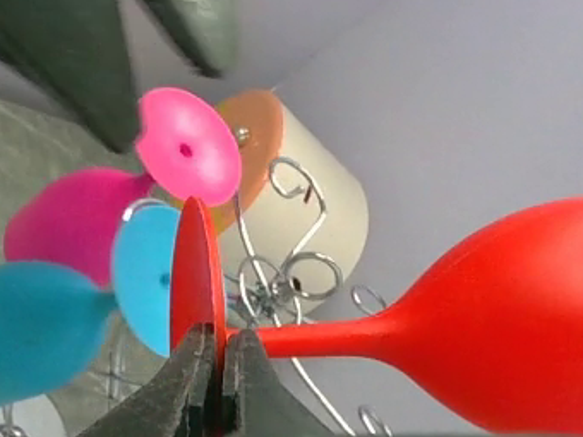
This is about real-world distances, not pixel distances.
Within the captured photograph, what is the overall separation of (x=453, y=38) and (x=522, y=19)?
3.21 inches

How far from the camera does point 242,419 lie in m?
0.09

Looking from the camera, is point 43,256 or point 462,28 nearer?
point 43,256

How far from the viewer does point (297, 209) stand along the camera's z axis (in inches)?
27.78

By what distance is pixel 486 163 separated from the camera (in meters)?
0.79

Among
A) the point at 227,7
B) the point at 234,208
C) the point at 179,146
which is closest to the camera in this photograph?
the point at 227,7

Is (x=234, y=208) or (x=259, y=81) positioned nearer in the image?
(x=234, y=208)

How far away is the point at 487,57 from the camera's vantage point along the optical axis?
2.659 feet

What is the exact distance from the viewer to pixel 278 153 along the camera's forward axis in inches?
27.14

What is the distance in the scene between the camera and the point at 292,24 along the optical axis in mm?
883

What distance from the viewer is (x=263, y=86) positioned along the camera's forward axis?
3.210ft

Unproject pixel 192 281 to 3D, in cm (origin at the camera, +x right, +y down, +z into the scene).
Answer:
(-2.4, 1.5, 16.2)

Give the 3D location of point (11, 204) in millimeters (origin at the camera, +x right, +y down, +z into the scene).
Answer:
(-299, -15, 703)

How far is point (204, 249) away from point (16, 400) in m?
0.27

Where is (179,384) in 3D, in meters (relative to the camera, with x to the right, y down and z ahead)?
(-0.018, 0.026, 0.105)

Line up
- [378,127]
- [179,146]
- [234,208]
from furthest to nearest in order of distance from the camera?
[378,127], [234,208], [179,146]

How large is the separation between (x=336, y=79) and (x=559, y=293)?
0.79m

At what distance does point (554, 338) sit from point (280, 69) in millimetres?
825

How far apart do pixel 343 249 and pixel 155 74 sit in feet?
1.12

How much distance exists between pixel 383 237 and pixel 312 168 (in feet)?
0.56

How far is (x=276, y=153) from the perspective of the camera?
689mm

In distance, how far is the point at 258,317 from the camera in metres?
0.40

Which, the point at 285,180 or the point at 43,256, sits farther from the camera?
the point at 285,180
